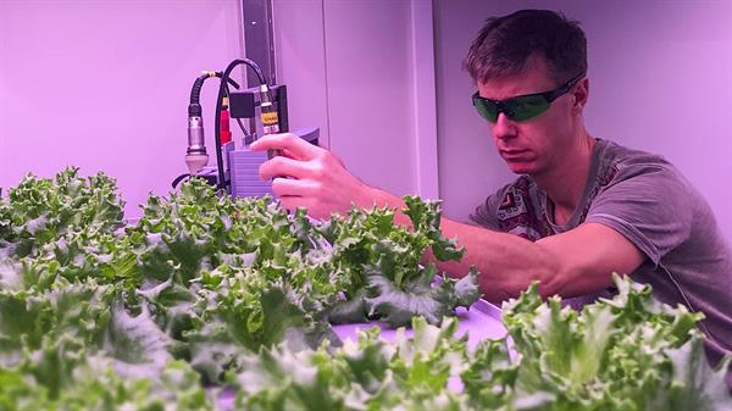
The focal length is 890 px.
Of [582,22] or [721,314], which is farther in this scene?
[582,22]

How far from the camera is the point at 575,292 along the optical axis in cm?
192

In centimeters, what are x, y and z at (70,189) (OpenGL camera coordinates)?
(-70, 4, -210)

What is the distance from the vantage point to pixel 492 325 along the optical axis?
47.7 inches

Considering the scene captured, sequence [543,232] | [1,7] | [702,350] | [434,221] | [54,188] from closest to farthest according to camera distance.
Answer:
[702,350] < [434,221] < [54,188] < [543,232] < [1,7]

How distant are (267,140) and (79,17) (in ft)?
7.19

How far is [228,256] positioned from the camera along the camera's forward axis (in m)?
1.30

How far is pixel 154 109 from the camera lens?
3.68 meters

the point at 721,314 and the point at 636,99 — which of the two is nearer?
the point at 721,314

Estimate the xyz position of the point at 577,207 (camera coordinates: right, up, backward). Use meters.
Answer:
(0.56, -0.01, -2.38)

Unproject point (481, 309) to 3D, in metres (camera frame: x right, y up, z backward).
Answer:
(0.17, -0.15, -1.32)

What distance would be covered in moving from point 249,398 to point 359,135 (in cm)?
330

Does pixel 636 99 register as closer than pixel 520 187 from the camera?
No

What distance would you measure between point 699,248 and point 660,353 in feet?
5.38

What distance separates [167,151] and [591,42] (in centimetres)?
186

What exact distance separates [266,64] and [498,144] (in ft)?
4.84

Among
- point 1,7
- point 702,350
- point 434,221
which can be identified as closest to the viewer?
point 702,350

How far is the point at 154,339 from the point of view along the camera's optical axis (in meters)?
0.90

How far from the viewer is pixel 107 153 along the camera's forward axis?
367 cm

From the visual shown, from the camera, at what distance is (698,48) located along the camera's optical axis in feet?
12.4

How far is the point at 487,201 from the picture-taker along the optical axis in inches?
112

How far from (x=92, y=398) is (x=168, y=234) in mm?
761

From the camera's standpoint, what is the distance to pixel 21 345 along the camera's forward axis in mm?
812
